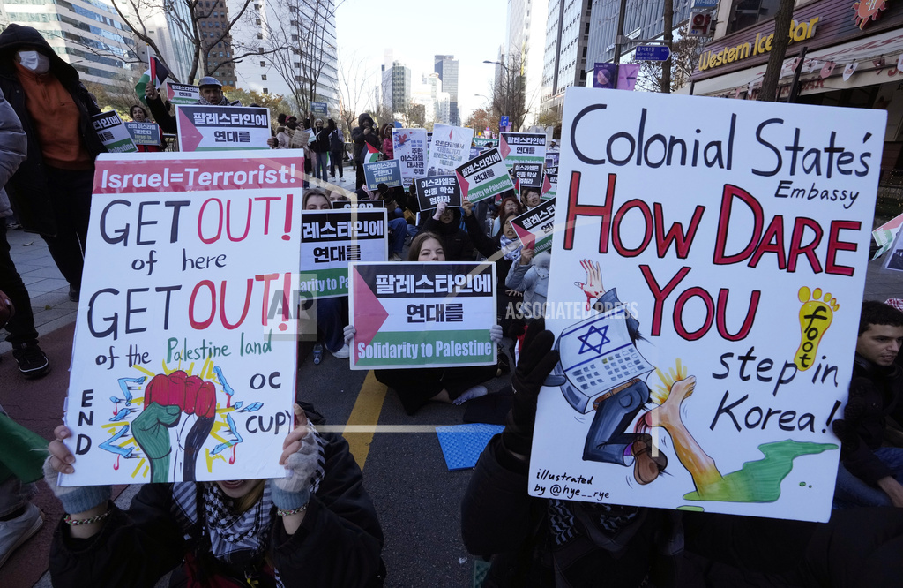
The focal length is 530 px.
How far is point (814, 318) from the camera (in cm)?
88.8
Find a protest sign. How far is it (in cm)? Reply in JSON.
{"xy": [706, 301], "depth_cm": 89.7}
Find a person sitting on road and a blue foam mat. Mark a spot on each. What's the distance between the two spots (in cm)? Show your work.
Person sitting on road: at (434, 376), depth ~ 222.2 cm
Blue foam mat: at (465, 442), depth ~ 193.2 cm
Difference across the image ~ 23.3 cm
Depth difference = 222.2 - 193.2 = 29.0 cm
Total distance = sqrt(difference across the image**2 + depth difference**2) = sqrt(23.3**2 + 29.0**2) = 37.2 cm
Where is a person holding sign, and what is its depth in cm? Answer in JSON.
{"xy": [226, 523], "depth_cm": 102.1}
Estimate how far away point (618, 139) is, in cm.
86.9
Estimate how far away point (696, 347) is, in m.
0.90
